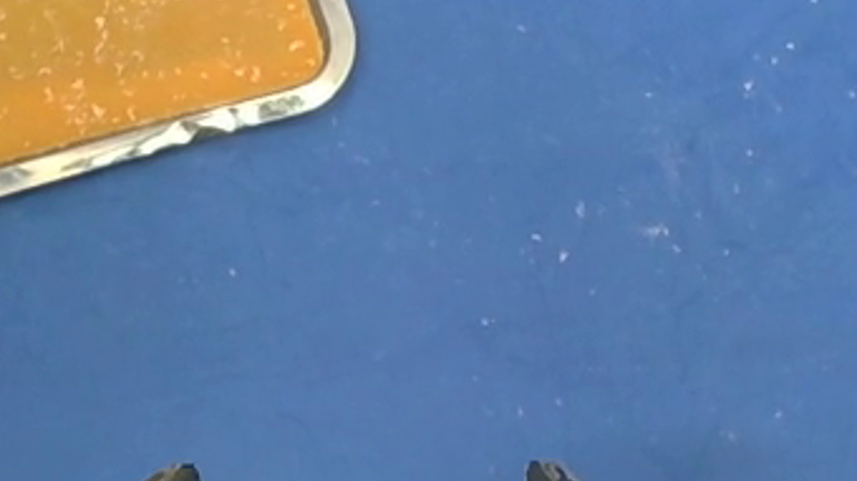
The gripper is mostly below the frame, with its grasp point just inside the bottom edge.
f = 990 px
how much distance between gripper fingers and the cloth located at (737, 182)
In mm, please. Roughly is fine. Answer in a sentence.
The Euclidean distance from the gripper fingertips to the cloth located at (737, 182) is 412 mm.
